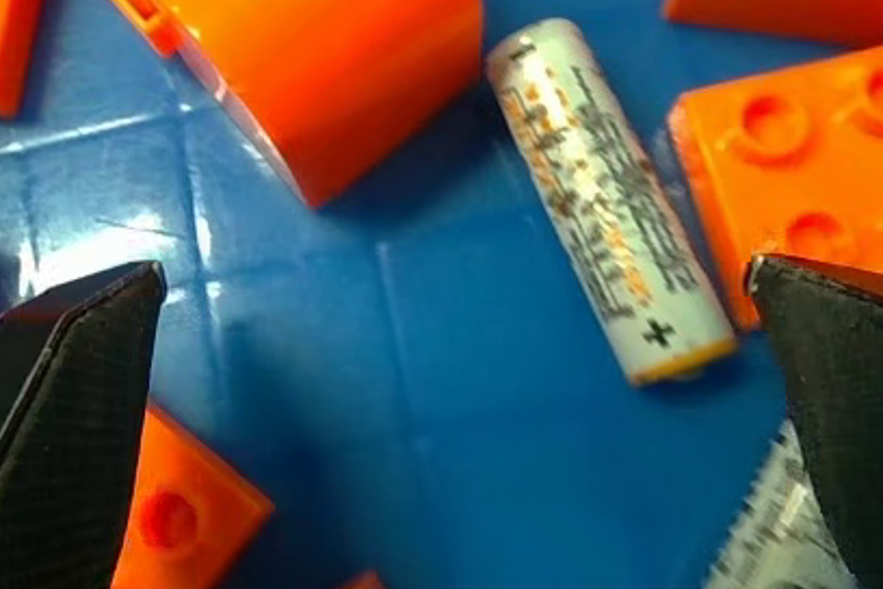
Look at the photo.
The longest side of the battery at (650, 293) is approximately 0.050m.
The width of the battery at (650, 293) is 0.015m.
The range from the camera to the battery at (650, 293) is 0.106m.
